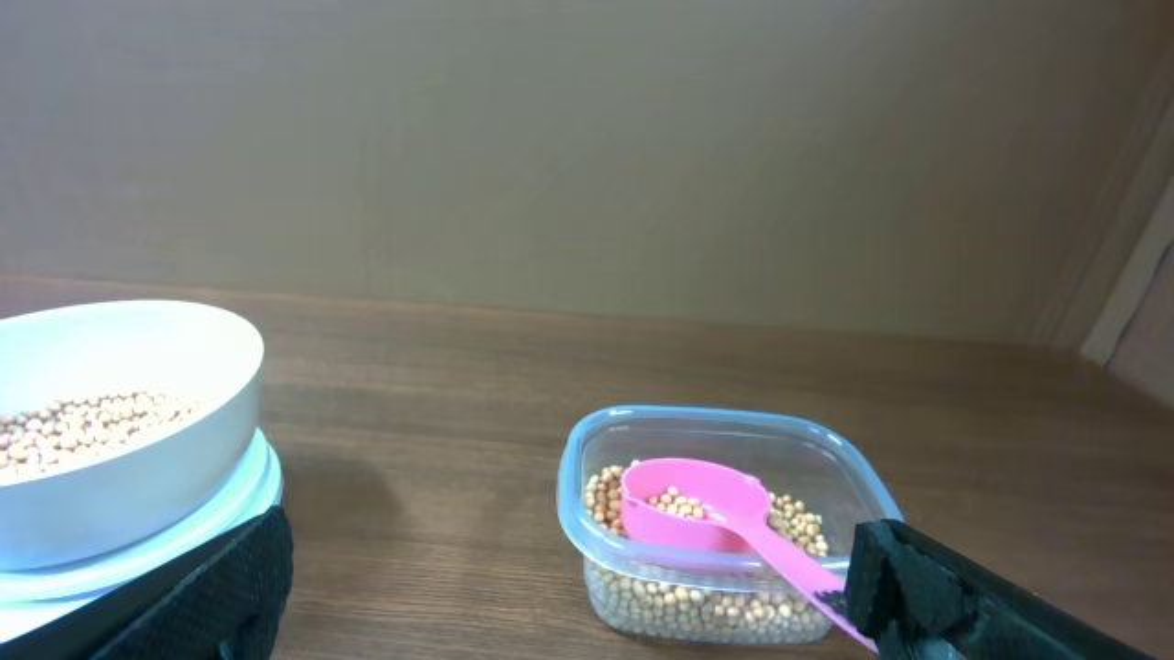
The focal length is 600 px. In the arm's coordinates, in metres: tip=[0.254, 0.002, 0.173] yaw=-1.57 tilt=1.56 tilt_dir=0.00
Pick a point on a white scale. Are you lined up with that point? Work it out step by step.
White scale: at (43, 593)
Going straight down, the gripper lands: below the image
Gap right in the image: about -0.206 m
Gap up in the image: about 0.095 m
Image right, in the arm's axes = (cos(yaw), sin(yaw)) = (cos(-1.57), sin(-1.57)) = (0.001, -1.000)
Image up, in the arm's axes = (-sin(yaw), cos(yaw)) = (1.000, 0.001)
Move = gap right * image right + gap up * image up = -0.206 * (0.001, -1.000) + 0.095 * (1.000, 0.001) = (0.095, 0.206) m
Goal = tip + move = (0.254, 0.002) + (0.095, 0.206) = (0.349, 0.208) m
Length of the move = sqrt(0.095^2 + 0.206^2) = 0.227 m
Lined up (within 0.02 m)? 0.227 >= 0.02, so no
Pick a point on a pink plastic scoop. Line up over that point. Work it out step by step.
Pink plastic scoop: at (730, 530)
Going straight down, the gripper lands: below the image
Gap right in the image: about 0.072 m
Gap up in the image: about 0.126 m
Image right, in the arm's axes = (cos(yaw), sin(yaw)) = (cos(-1.57), sin(-1.57)) = (0.001, -1.000)
Image up, in the arm's axes = (-sin(yaw), cos(yaw)) = (1.000, 0.001)
Move = gap right * image right + gap up * image up = 0.072 * (0.001, -1.000) + 0.126 * (1.000, 0.001) = (0.126, -0.072) m
Goal = tip + move = (0.254, 0.002) + (0.126, -0.072) = (0.380, -0.070) m
Length of the move = sqrt(0.126^2 + (-0.072)^2) = 0.145 m
Lined up before moving (within 0.02 m)? 0.145 >= 0.02, so no
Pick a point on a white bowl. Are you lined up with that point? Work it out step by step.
White bowl: at (169, 347)
Going straight down, the gripper lands: below the image
Gap right in the image: about -0.243 m
Gap up in the image: about 0.242 m
Image right, in the arm's axes = (cos(yaw), sin(yaw)) = (cos(-1.57), sin(-1.57)) = (0.001, -1.000)
Image up, in the arm's axes = (-sin(yaw), cos(yaw)) = (1.000, 0.001)
Move = gap right * image right + gap up * image up = -0.243 * (0.001, -1.000) + 0.242 * (1.000, 0.001) = (0.242, 0.243) m
Goal = tip + move = (0.254, 0.002) + (0.242, 0.243) = (0.496, 0.245) m
Length of the move = sqrt(0.242^2 + 0.243^2) = 0.343 m
Lined up (within 0.02 m)? 0.343 >= 0.02, so no
